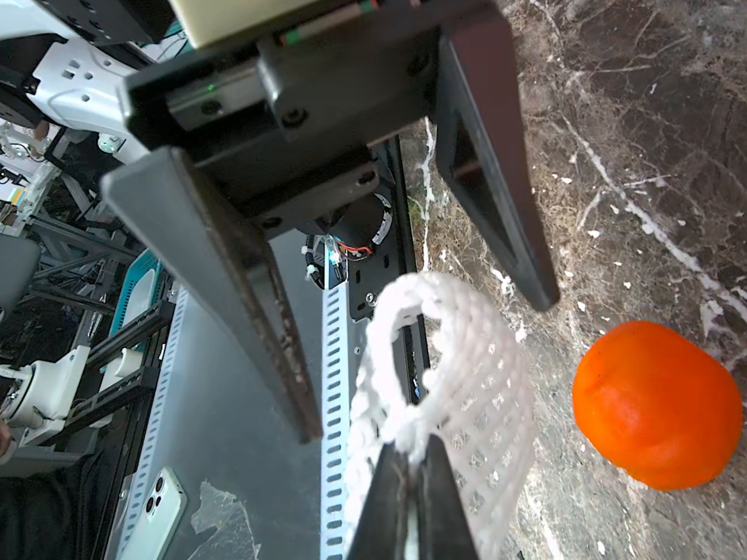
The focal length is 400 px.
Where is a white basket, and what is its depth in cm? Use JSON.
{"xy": [474, 407], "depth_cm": 9.2}
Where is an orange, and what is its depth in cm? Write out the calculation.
Location: (657, 400)
Edges: (616, 465), (700, 349)
Apparent size = sqrt((700 - 616)**2 + (465 - 349)**2) = 143 px
Real size ~ 6.8 cm
Distance from the camera = focal length * real size / apparent size = 400 * 6.8 / 143 = 19.0 cm
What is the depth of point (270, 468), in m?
0.416
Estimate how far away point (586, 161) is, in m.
0.341
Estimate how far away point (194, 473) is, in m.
0.494
